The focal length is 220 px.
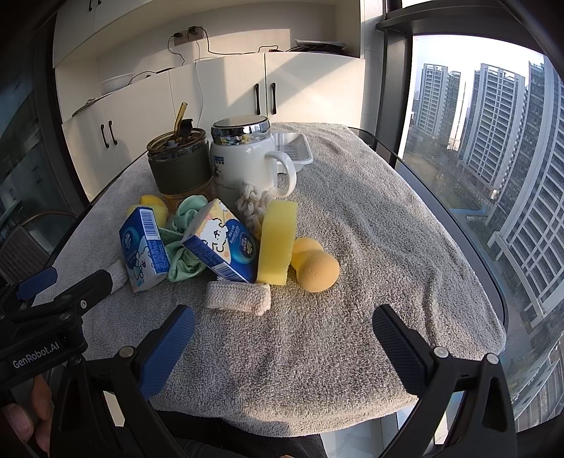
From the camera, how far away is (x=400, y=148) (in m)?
0.757

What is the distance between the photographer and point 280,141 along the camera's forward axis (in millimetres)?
486

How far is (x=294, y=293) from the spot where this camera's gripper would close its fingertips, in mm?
76

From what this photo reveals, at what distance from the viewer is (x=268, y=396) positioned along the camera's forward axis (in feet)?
0.436

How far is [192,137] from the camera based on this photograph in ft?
0.825

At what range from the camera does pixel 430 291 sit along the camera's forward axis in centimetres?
18.8

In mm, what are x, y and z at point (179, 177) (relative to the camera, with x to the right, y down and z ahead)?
(-134, -87, 247)

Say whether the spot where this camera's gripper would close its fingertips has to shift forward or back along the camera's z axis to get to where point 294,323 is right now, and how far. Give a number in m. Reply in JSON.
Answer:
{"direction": "forward", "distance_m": 0.052}

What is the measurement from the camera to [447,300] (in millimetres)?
181

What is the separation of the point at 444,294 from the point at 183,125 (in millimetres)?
405

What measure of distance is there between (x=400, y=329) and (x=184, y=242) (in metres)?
0.161

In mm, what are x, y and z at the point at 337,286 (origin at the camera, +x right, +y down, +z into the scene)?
(54, 41, 206)

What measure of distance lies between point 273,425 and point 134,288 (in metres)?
0.184

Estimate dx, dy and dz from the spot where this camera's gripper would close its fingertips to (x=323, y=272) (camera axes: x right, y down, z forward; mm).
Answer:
(34, -12, 53)

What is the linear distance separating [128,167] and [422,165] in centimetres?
119.4

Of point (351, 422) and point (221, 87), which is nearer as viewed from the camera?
point (351, 422)

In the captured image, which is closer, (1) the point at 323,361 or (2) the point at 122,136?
(1) the point at 323,361

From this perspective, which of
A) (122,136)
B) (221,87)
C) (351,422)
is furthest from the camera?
(122,136)

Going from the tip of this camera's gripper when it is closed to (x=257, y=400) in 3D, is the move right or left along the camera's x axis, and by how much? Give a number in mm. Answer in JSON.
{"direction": "left", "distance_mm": 20}

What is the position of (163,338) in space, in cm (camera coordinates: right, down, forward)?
(-5.0, 3.9, 7.4)

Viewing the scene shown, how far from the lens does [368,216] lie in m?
0.287

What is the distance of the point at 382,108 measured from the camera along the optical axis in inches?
25.81

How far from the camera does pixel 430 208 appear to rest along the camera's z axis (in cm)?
31.2

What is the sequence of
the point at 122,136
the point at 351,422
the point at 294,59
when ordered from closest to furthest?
the point at 351,422 < the point at 294,59 < the point at 122,136

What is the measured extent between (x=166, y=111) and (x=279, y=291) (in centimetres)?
90.7

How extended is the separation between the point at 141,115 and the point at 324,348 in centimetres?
105.2

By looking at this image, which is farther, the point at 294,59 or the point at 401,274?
the point at 294,59
